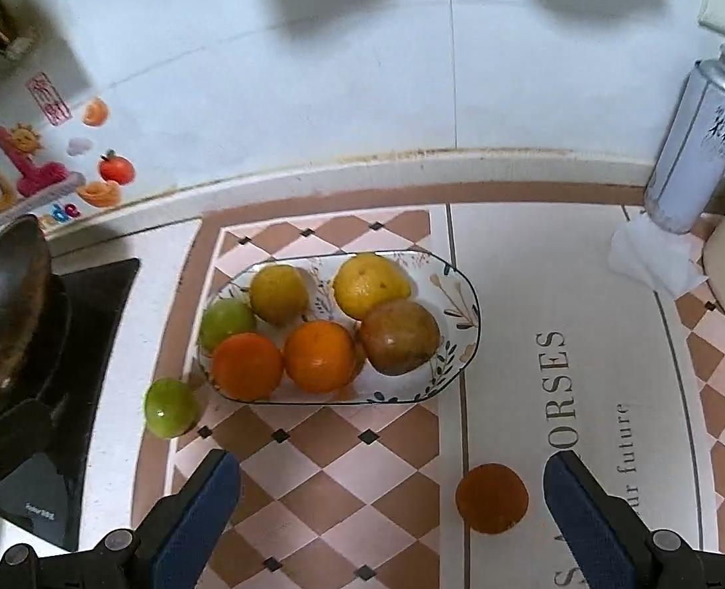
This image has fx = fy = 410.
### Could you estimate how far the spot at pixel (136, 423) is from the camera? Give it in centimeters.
It's roughly 39.6 centimeters from the lens.

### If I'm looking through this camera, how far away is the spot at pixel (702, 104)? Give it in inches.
Estimated at 10.6 inches.

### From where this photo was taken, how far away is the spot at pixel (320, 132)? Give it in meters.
The camera is 0.455 meters from the spot at pixel (320, 132).

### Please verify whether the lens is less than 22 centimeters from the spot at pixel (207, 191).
No.

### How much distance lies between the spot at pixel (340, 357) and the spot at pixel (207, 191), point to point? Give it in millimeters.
Around 326 millimeters.

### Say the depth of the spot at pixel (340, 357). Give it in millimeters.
Looks like 338 millimeters.

